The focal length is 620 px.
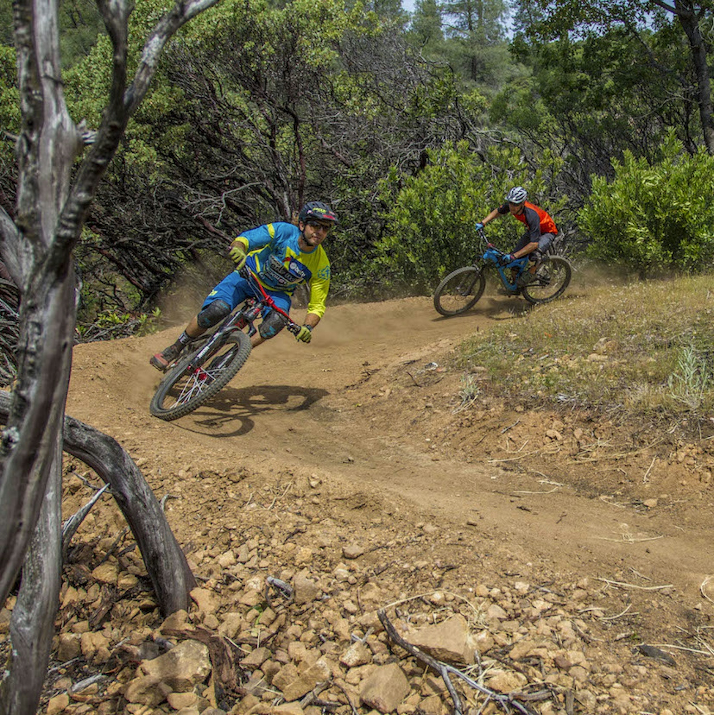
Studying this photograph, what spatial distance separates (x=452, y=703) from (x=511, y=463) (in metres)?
3.25

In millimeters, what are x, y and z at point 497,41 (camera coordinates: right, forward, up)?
(12851, 56781, 28947)

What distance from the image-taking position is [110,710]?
8.51 feet

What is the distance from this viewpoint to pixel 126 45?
5.29 feet

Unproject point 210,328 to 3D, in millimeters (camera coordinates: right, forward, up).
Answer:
(-1638, 6906, 326)

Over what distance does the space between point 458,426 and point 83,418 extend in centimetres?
362

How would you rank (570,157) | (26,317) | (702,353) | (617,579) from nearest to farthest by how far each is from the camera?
1. (26,317)
2. (617,579)
3. (702,353)
4. (570,157)

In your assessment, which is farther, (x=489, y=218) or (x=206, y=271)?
(x=206, y=271)

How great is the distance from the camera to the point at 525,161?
15.5m

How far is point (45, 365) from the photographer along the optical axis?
1.66 meters

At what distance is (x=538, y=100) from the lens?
85.0 feet

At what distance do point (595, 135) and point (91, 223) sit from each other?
51.3ft

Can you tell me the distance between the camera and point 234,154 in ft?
50.4

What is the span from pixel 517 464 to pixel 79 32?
3072cm

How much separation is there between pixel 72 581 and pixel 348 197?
13564 millimetres

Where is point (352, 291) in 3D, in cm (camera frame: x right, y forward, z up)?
(-11, 1556, 166)

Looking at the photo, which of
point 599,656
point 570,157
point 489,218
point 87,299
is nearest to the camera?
point 599,656

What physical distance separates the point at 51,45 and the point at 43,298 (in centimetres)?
65

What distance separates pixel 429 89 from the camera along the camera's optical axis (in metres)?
16.0

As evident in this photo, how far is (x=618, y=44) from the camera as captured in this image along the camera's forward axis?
1878 cm

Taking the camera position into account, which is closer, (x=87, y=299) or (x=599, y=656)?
(x=599, y=656)

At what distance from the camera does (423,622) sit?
293cm

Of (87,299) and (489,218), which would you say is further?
(87,299)
